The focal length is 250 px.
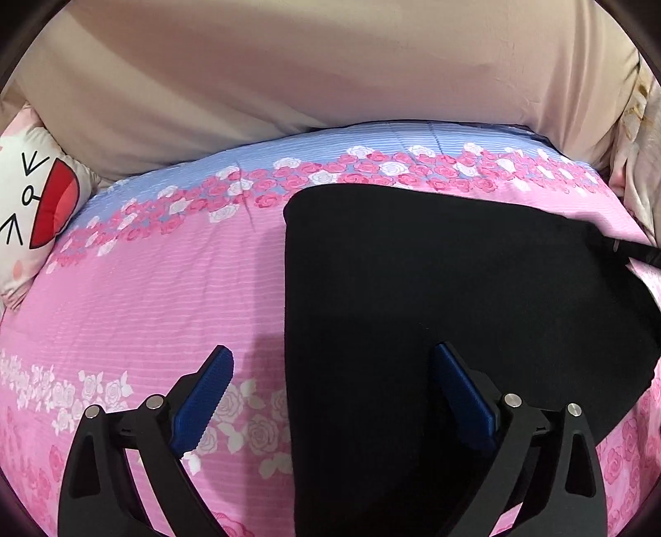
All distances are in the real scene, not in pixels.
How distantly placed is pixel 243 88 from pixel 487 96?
37.2 centimetres

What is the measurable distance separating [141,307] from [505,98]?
1.861ft

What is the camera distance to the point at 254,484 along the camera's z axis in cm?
9.7

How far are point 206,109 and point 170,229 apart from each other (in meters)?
0.204

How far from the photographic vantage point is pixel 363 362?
110 millimetres

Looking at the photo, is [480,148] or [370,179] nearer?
[370,179]

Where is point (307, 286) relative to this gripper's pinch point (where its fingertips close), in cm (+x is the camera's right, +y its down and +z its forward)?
(-1.3, -2.9, 0.6)

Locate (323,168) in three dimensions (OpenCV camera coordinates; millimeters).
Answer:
(-11, -136, 301)

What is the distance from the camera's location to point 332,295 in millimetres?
131

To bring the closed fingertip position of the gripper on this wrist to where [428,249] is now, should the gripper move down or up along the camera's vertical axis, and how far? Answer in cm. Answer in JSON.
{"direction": "up", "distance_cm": 5.0}

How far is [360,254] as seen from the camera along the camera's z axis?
14.2 cm

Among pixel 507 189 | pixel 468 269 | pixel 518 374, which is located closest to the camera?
pixel 518 374

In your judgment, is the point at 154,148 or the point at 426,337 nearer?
the point at 426,337

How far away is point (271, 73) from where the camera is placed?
24.5 cm

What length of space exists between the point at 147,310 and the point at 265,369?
0.409ft

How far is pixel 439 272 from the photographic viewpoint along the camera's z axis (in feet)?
0.425

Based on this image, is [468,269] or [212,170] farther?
[212,170]

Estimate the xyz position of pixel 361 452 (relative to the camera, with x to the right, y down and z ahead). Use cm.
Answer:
(1.2, 7.2, 8.6)

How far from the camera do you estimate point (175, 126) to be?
0.982 ft

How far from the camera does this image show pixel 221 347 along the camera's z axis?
107 millimetres

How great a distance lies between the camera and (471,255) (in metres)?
0.133

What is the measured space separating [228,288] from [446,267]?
0.502ft

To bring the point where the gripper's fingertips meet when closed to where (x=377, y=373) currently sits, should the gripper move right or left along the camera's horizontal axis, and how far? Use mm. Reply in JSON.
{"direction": "right", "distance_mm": 20}

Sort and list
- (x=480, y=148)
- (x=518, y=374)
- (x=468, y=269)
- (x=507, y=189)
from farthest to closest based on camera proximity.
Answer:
(x=480, y=148) > (x=507, y=189) > (x=468, y=269) > (x=518, y=374)

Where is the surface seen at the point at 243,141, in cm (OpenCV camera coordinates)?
(-14.7, -22.4, 36.2)

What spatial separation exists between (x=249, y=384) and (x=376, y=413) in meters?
0.078

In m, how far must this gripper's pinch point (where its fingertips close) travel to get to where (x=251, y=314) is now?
0.068
